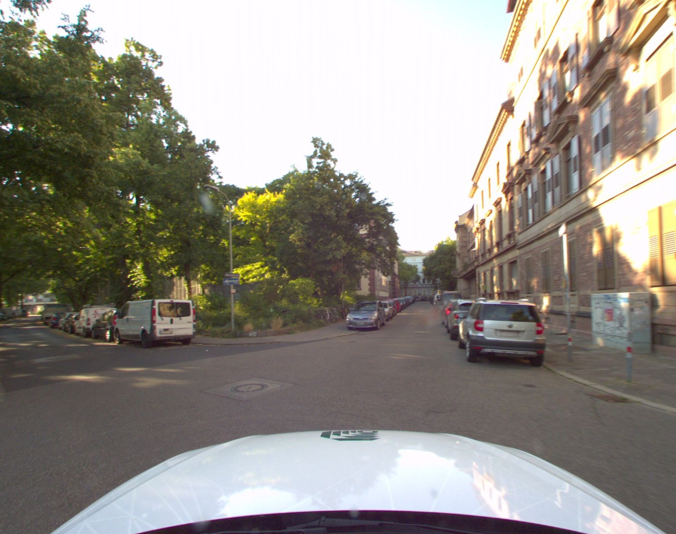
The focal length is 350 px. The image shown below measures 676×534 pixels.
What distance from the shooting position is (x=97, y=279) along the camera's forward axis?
30794 mm

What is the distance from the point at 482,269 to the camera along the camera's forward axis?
34019 millimetres

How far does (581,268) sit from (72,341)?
24507mm

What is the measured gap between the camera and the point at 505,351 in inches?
312

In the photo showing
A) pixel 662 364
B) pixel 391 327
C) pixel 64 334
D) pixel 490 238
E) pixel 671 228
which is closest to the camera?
pixel 662 364

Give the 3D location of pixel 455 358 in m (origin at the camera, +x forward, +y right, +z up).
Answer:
(9.44, 3.25, -2.50)

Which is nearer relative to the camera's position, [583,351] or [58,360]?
[583,351]

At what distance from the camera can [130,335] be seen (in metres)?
14.9

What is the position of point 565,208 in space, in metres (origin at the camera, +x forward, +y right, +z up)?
(14.82, 9.56, 2.39)

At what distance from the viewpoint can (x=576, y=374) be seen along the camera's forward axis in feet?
24.0

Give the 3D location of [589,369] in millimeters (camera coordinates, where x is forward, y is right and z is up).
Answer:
(7772, 5773, -2327)

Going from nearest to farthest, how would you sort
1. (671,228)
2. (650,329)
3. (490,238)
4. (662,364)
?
(662,364) < (671,228) < (650,329) < (490,238)

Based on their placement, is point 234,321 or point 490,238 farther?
point 490,238

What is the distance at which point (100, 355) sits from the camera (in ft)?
40.3

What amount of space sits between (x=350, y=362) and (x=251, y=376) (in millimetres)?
2676

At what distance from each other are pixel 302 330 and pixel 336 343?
5.42 m

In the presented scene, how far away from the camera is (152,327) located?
13.8 metres

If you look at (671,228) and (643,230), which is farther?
(643,230)

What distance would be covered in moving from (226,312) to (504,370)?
597 inches

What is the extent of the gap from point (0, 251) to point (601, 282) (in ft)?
91.1

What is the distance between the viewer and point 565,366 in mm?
8277

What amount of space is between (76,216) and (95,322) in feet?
18.2

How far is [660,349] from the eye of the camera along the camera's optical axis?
8.67 meters
